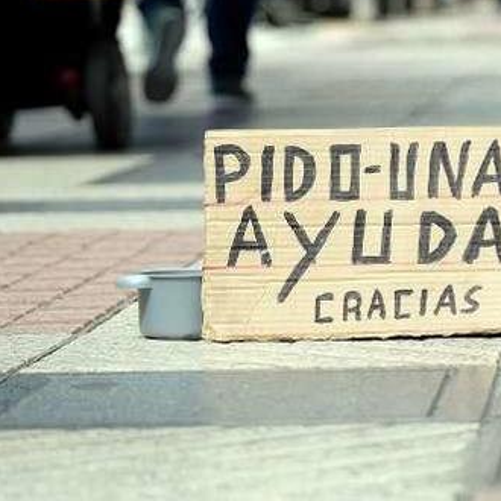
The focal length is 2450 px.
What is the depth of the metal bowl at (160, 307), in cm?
427.0
